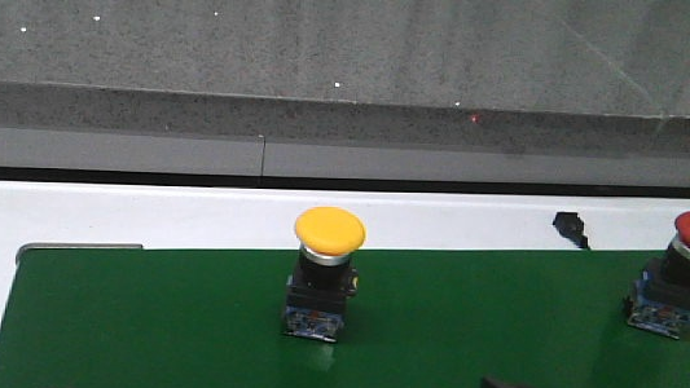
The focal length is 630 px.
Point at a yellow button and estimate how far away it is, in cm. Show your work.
Pixel: (332, 232)
Opposite edges: (295, 231), (364, 231)
Size in the image = 364 − 295 = 69 px
True size ≈ 3.7 cm
Distance from the camera = focal length × true size ÷ size in the image = 630 × 3.7 ÷ 69 = 33.8 cm
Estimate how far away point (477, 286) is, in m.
0.426
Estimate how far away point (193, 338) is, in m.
0.368
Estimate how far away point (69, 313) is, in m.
0.375
